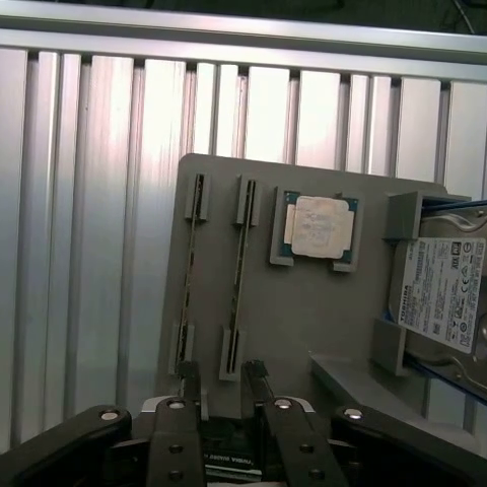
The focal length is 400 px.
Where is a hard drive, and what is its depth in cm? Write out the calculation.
Pixel: (445, 294)
Opposite edges: (458, 203), (458, 386)
Apparent size = 386 - 203 = 183 px
Physical size ≈ 10.8 cm
Distance = focal length × physical size / apparent size = 400 × 10.8 / 183 = 23.6 cm
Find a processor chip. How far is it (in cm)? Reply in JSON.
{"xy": [320, 227], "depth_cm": 28.8}
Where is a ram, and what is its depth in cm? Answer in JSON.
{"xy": [235, 274], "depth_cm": 29.8}
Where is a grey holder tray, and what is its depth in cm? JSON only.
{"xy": [305, 324], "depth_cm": 30.2}
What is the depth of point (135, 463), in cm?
9.6
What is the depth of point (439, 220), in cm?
24.9
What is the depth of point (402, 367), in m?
0.270
